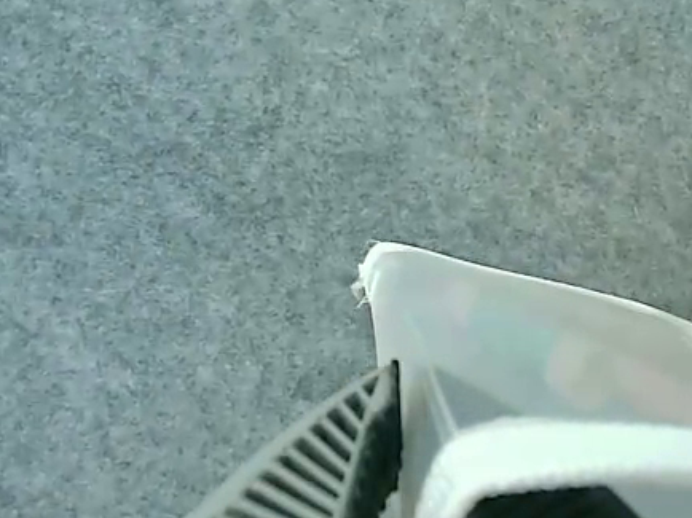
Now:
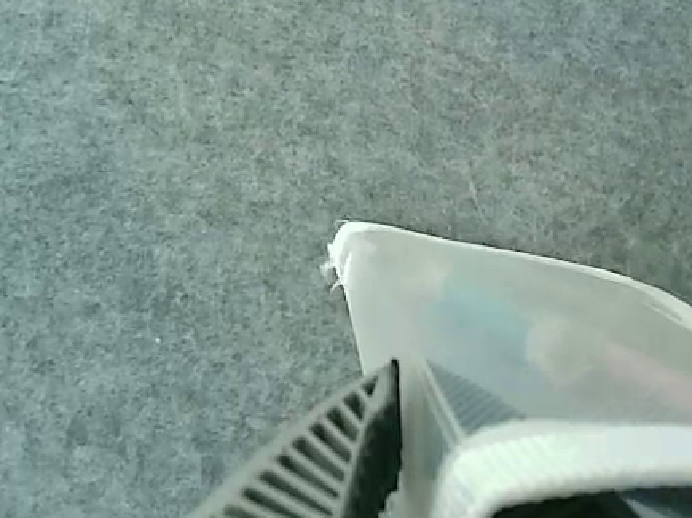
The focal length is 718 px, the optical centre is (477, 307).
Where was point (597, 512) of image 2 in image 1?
on the gripper
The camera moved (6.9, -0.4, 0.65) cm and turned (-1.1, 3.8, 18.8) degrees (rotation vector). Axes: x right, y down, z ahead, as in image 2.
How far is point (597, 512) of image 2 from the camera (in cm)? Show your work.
Match in image 1: it moves with the camera, so can't triangulate
Estimated depth ≈ 9.7 cm
